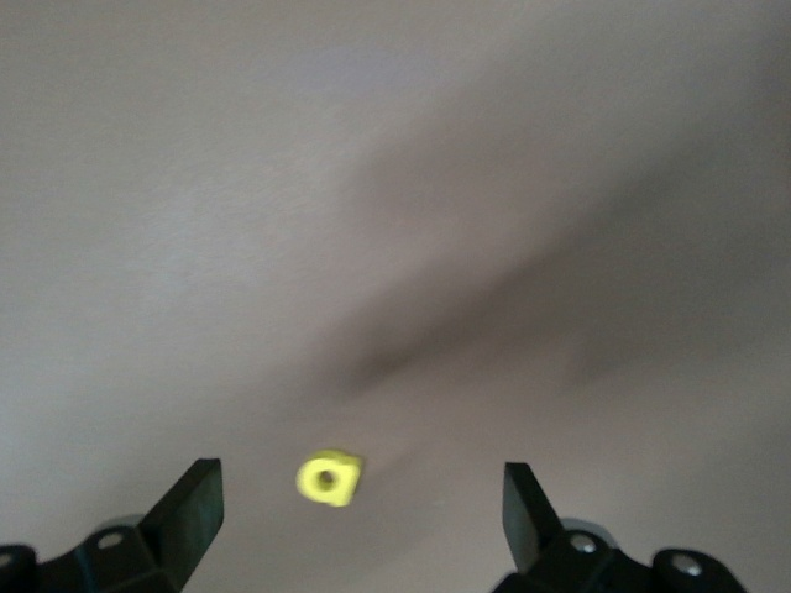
[request] So if I just push forward from here, do I pass within 5.1 centimetres of the yellow letter at <330, 476>?
[reply] yes
[request] How far ahead, along the approach direction, is the yellow letter at <330, 476> from the gripper fingers? Round it.
[reply] Approximately 7 centimetres.
